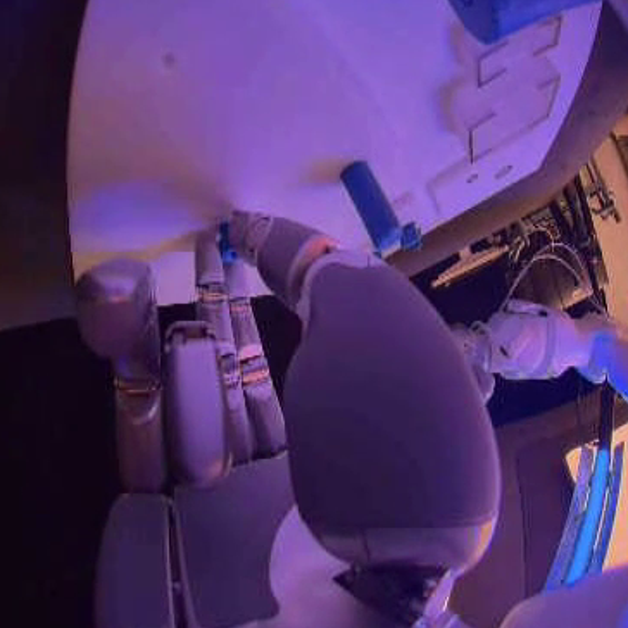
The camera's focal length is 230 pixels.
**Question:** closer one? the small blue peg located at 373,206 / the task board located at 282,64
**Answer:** task board

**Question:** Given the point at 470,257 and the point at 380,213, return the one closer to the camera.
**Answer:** point at 380,213

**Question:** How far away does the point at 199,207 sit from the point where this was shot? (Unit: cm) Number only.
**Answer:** 10.9

